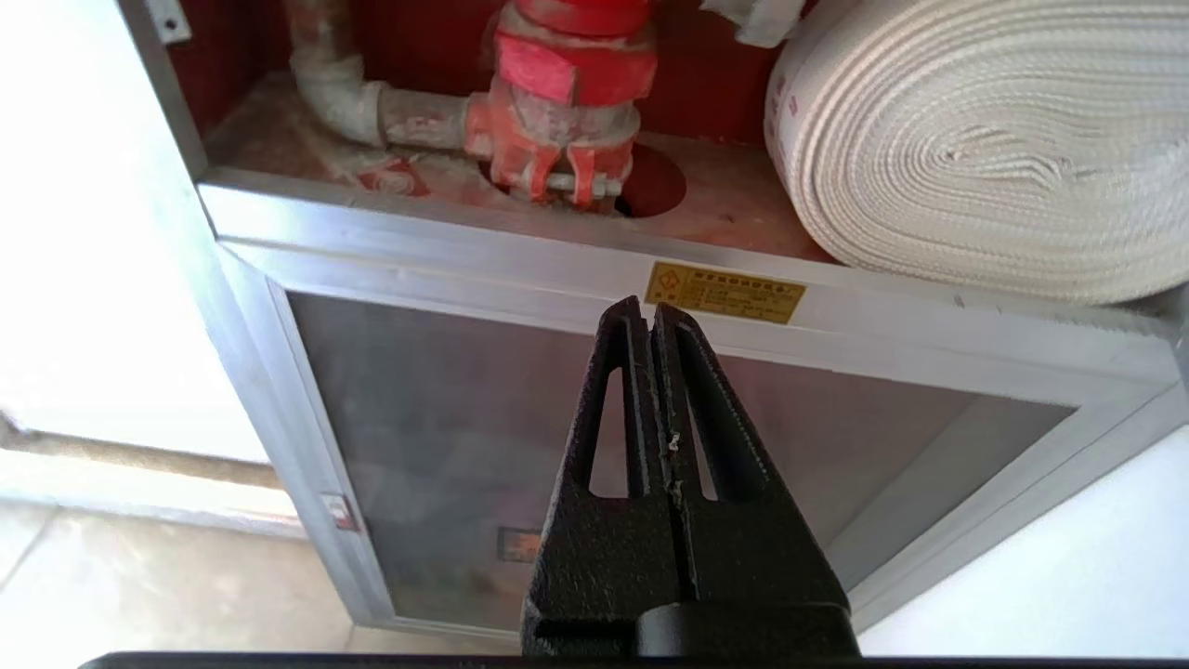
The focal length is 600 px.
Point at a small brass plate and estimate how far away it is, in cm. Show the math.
Position in the image: (724, 291)
Opposite edges: (648, 280), (799, 305)
Apparent size = sqrt((799 - 648)**2 + (305 - 280)**2) = 153 px
Actual size ~ 9.6 cm
Distance from the camera = focal length * actual size / apparent size = 600 * 9.6 / 153 = 37.6 cm
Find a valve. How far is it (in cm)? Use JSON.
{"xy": [566, 85], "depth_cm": 32.9}
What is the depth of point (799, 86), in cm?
34.2
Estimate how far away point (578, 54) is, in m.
0.322
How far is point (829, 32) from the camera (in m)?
0.325
